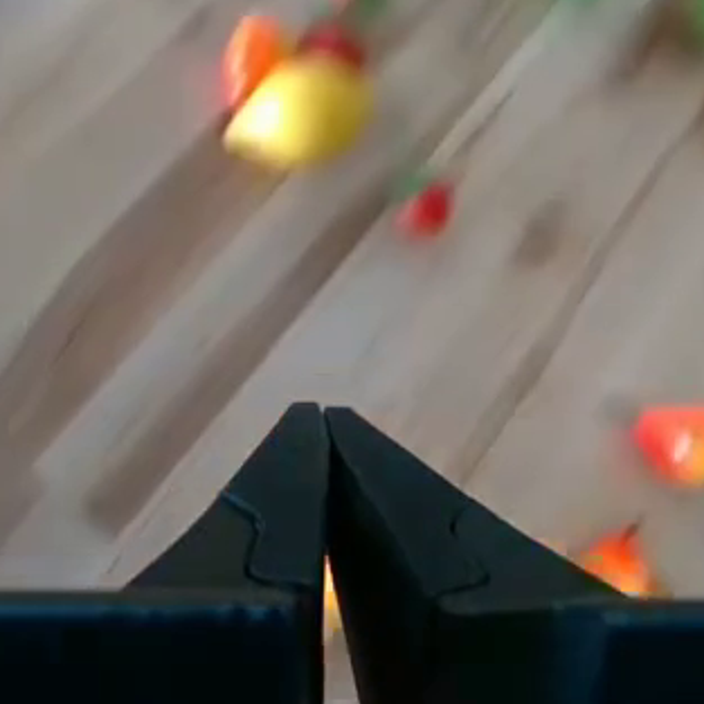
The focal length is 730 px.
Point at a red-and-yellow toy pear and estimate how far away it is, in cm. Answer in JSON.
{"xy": [680, 432], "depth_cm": 29.6}
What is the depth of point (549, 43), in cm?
37.1
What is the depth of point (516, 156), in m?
0.350
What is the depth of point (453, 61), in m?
0.361
